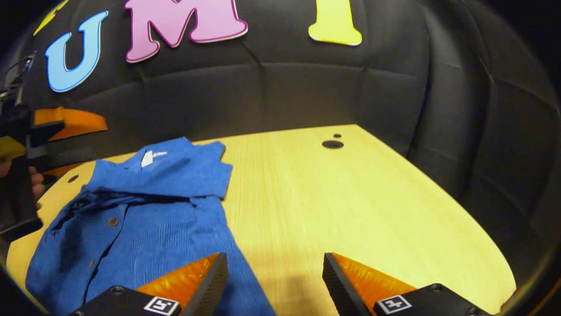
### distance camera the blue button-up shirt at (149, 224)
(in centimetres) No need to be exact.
24 cm

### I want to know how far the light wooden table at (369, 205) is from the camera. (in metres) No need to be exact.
0.27 m

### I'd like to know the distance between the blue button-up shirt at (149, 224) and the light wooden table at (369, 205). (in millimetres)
330 mm

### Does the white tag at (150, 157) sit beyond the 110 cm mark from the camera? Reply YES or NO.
NO

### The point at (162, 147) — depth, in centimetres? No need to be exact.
53 cm

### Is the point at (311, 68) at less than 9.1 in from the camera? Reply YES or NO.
NO

